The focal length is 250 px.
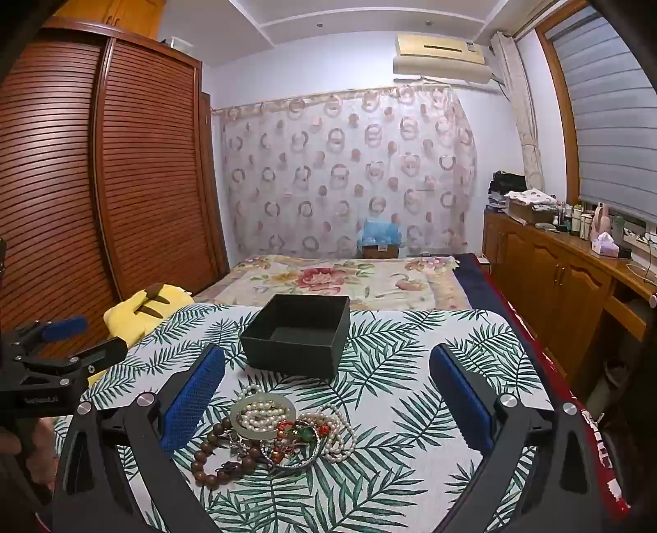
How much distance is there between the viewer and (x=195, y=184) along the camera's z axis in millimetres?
1231

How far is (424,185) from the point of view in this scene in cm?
195.5

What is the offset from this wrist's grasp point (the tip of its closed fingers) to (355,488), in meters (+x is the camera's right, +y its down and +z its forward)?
(0.024, 0.154, 0.038)

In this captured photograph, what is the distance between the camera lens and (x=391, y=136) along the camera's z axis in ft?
6.11

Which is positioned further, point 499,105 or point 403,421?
point 499,105

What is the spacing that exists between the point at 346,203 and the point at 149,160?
1629mm

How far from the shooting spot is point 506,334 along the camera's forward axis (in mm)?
328

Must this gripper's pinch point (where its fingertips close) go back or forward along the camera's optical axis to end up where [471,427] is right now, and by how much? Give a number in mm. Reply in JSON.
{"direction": "back", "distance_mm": 64}

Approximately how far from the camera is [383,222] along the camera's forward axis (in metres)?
2.16

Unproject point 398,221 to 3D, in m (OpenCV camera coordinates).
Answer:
(0.627, -0.487, 2.123)

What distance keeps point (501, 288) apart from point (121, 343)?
7.095ft

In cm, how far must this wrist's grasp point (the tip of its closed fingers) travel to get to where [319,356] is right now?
17.6

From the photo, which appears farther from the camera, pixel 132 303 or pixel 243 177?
pixel 243 177

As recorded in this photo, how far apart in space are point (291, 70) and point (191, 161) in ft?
4.79

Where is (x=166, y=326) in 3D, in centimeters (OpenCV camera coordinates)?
(-34.3, 10.6, 45.6)

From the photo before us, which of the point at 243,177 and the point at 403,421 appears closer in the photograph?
the point at 403,421

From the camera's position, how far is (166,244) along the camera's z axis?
3.403ft

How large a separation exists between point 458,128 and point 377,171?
86.3cm

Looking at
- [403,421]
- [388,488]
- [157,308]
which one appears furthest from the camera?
[157,308]

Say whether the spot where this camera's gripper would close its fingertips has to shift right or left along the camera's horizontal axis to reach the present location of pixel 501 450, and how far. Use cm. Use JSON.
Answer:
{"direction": "right", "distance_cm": 4.4}

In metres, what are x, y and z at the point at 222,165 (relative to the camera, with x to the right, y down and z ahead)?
(-1.023, -1.089, 2.144)

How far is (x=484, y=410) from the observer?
6.2 cm

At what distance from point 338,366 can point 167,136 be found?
4.301 ft

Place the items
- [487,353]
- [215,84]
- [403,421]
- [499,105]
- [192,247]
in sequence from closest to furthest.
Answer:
[403,421] < [487,353] < [192,247] < [499,105] < [215,84]

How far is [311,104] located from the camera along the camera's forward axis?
1.85 meters

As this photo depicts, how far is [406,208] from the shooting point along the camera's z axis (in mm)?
2067

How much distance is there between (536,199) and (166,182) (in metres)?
2.19
